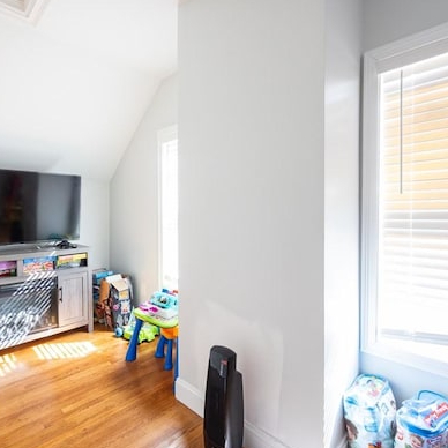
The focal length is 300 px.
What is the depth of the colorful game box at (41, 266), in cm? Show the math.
Edge pixels: (23, 267), (55, 263)
Actual size ≈ 30.2 cm
Size in the image = √((55 - 23)² + (267 - 263)²) = 32 px
Distance from the camera = focal length · actual size / size in the image = 300 · 30.2 / 32 = 283.1 cm
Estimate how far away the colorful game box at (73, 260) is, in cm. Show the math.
Edge pixels: (56, 262), (87, 259)
Actual size ≈ 32.5 cm
Size in the image = √((87 - 56)² + (262 - 259)²) = 31 px
Distance from the camera = focal length · actual size / size in the image = 300 · 32.5 / 31 = 314.5 cm
